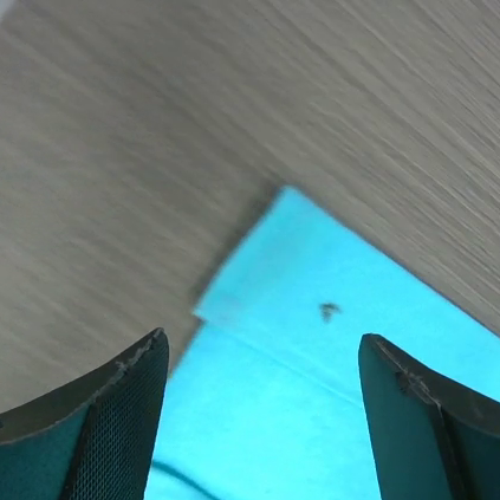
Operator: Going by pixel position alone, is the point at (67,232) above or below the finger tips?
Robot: above
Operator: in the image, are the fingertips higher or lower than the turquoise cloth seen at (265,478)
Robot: higher
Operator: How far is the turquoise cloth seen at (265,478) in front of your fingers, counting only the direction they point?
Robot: roughly 0.4 in
